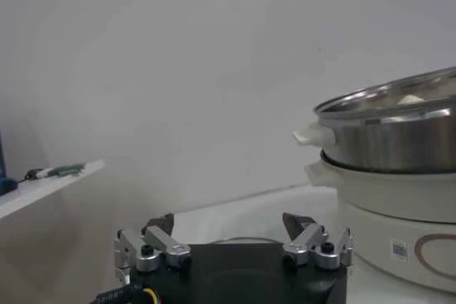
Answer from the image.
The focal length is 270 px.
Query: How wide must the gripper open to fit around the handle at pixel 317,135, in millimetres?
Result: approx. 55 millimetres
